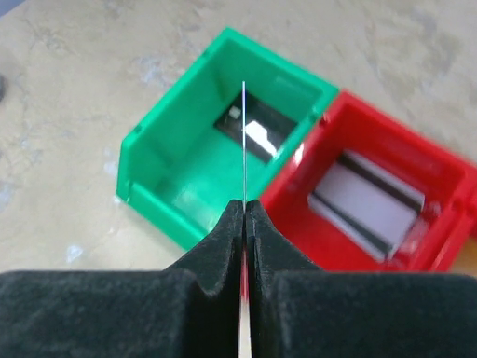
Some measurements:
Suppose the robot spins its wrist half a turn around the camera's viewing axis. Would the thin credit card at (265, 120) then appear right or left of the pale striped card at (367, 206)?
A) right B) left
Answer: A
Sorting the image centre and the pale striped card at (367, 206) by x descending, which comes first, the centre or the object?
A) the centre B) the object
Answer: B
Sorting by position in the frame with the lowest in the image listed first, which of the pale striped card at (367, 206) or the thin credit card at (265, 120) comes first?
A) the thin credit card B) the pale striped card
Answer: B
